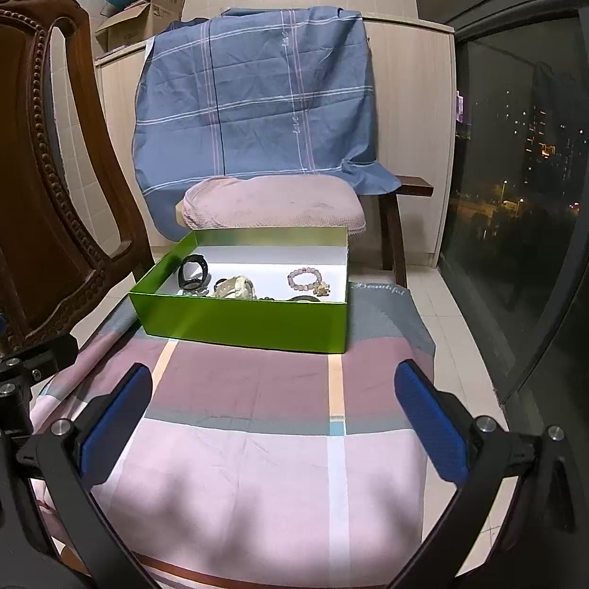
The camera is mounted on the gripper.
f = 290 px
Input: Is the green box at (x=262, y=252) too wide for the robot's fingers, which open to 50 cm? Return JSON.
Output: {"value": false}
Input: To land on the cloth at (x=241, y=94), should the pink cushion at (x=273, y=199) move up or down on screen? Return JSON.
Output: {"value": "up"}
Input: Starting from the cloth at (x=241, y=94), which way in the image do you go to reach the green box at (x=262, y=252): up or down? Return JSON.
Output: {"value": "down"}
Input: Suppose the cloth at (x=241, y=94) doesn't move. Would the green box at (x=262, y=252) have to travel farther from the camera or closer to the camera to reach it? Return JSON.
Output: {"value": "farther"}
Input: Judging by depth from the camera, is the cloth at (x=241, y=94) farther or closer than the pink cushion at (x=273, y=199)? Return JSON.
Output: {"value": "farther"}
